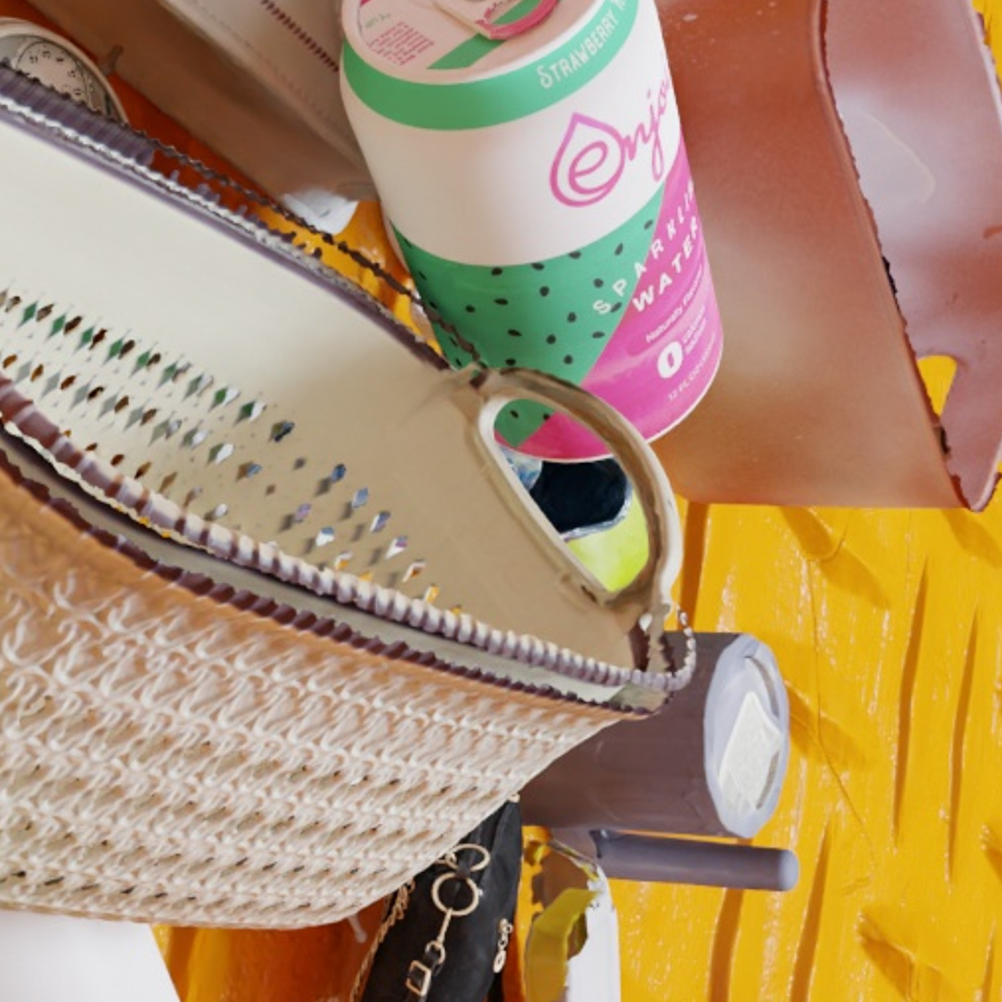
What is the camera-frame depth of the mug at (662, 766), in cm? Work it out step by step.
Edge pixels: (520, 796), (780, 796)
Physical size parallel to the image plane ≈ 10.5 cm
Apparent size = 780 − 520 = 260 px
Focal length ≈ 1810 px
Distance = focal length × physical size ÷ apparent size = 1810 × 10.5 ÷ 260 = 73.1 cm
